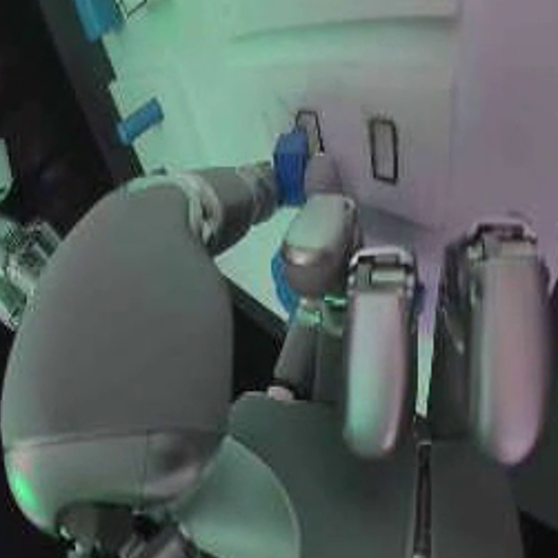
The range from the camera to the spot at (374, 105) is 104mm.
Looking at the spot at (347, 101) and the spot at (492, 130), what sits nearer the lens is the spot at (492, 130).
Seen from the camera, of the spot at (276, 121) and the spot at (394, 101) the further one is the spot at (276, 121).
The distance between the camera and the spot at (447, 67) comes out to 82mm.
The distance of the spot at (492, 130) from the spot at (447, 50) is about 27mm.
